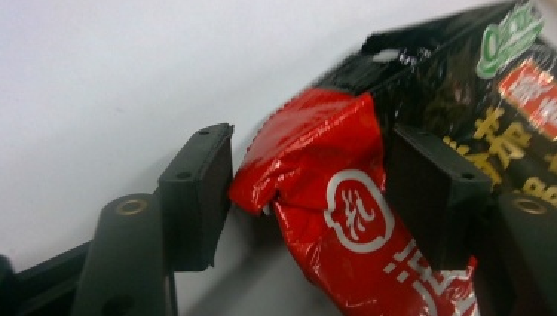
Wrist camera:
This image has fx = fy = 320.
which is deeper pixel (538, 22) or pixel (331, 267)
pixel (538, 22)
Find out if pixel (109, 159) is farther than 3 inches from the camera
Yes
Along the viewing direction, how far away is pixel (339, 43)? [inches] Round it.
About 6 inches.
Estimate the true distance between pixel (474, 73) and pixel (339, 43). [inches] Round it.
About 2 inches apart.
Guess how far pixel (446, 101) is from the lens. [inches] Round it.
Around 5 inches.
